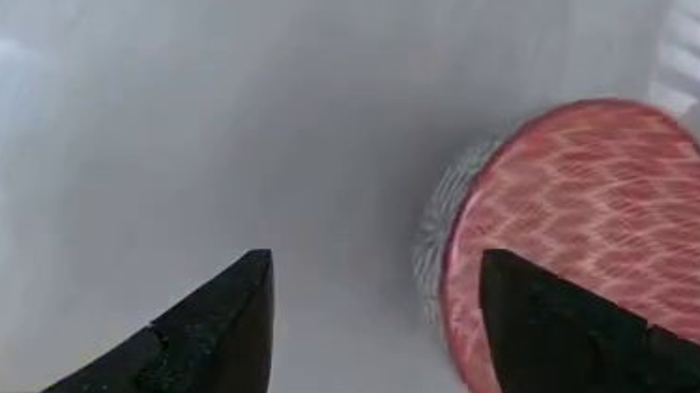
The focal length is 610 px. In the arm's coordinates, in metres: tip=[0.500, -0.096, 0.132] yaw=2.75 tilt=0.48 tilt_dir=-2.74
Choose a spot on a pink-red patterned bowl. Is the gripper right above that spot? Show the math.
Pink-red patterned bowl: at (590, 193)
Going straight down, the gripper lands at: (231, 218)
Error right in the picture ≈ 0.116 m
Error up in the picture ≈ 0.009 m
Picture right, in the arm's axes = (cos(yaw), sin(yaw)) = (cos(2.75), sin(2.75)) = (-0.924, 0.382)
Picture up, in the arm's axes = (-sin(yaw), cos(yaw)) = (-0.382, -0.924)
Move = error right · picture right + error up · picture up = 0.116 · (-0.924, 0.382) + 0.009 · (-0.382, -0.924) = (-0.111, 0.036) m
Target = tip + move = (0.500, -0.096) + (-0.111, 0.036) = (0.389, -0.060) m
Length of the move = √((-0.111)² + 0.036²) = 0.117 m
Lined up (within 0.02 m)? 0.117 ≥ 0.02, so no
